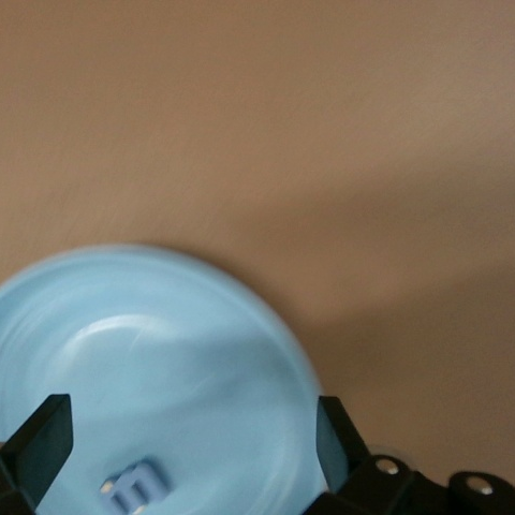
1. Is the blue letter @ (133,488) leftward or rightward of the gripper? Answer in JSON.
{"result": "left"}
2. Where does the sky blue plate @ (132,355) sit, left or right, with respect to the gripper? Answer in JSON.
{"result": "left"}
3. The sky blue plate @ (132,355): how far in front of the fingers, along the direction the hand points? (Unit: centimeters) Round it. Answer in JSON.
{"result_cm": 6}
